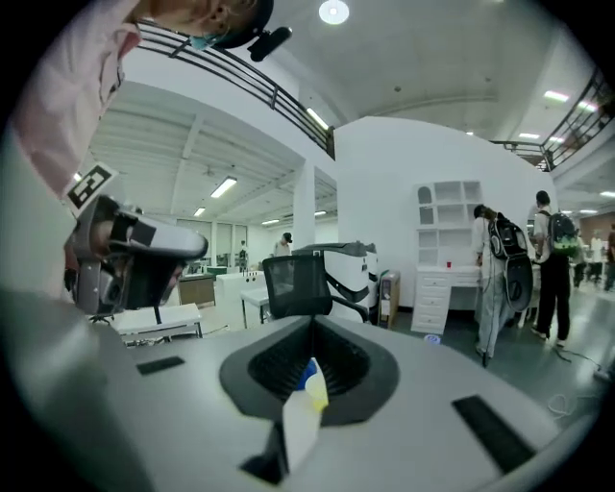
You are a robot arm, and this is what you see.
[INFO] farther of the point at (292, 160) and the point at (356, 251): point at (292, 160)
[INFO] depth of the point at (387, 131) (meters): 2.02
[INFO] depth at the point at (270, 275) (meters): 0.91
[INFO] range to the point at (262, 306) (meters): 1.39
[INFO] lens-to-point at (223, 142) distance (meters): 1.65
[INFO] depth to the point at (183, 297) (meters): 2.19
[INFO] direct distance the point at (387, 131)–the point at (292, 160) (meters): 1.80
